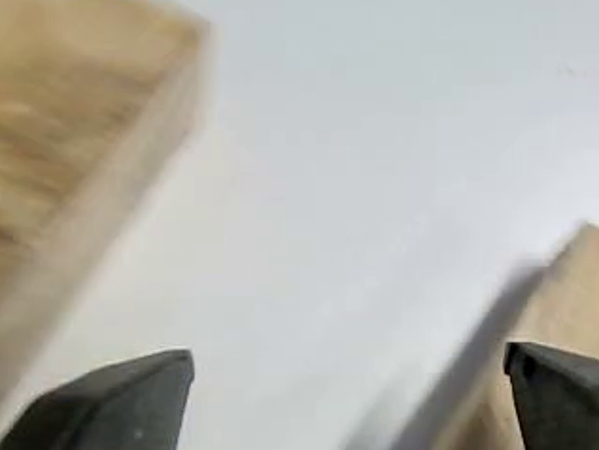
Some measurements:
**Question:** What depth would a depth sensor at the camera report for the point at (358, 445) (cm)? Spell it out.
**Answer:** eleven centimetres

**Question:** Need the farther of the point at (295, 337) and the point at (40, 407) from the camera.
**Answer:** the point at (295, 337)

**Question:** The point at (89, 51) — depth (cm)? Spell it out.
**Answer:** thirteen centimetres

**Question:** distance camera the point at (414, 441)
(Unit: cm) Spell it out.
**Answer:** eleven centimetres

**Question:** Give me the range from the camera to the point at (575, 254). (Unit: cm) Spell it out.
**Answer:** thirteen centimetres

